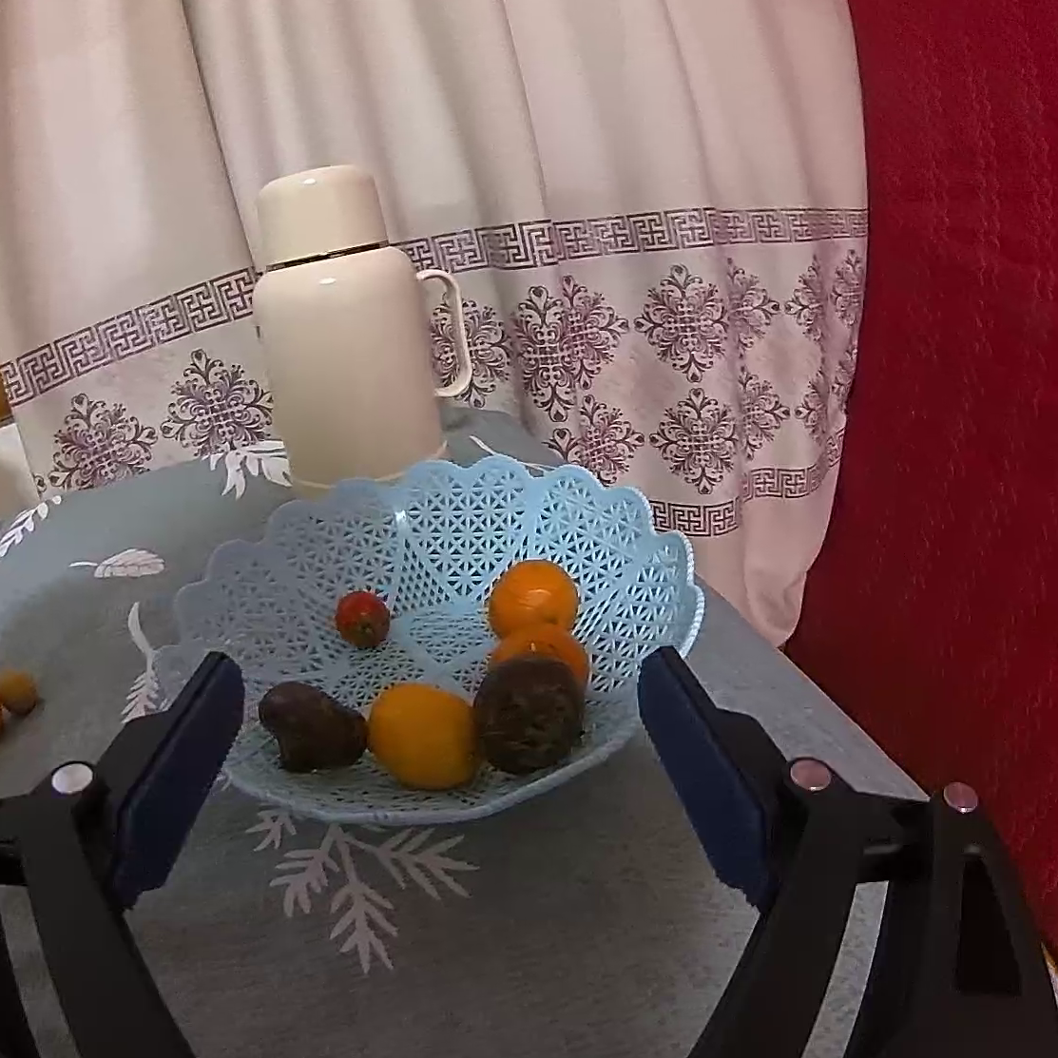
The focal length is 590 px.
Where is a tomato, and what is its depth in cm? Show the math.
Pixel: (362, 617)
Edge pixels: (362, 591), (362, 649)
Size in the image = 649 - 591 = 58 px
Physical size ≈ 2.8 cm
Distance from the camera = focal length × physical size / size in the image = 590 × 2.8 / 58 = 28.5 cm
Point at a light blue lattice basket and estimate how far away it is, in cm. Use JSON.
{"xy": [447, 536], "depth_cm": 31.3}
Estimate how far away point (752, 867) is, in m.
0.060
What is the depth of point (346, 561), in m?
0.306
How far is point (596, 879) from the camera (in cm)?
14.7
